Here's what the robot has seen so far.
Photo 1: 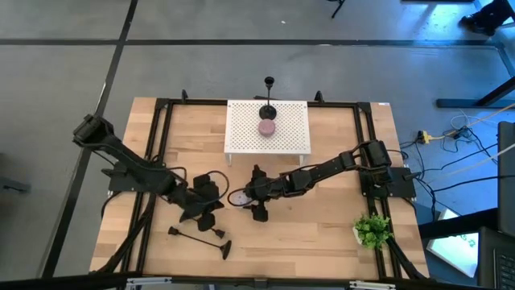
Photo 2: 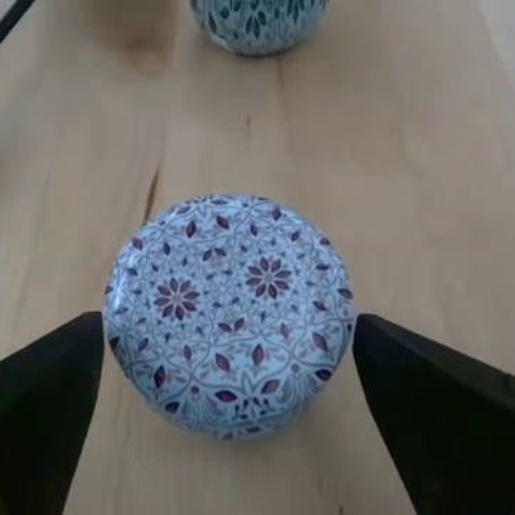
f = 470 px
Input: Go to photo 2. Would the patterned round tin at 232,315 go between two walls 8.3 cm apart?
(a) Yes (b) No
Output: a
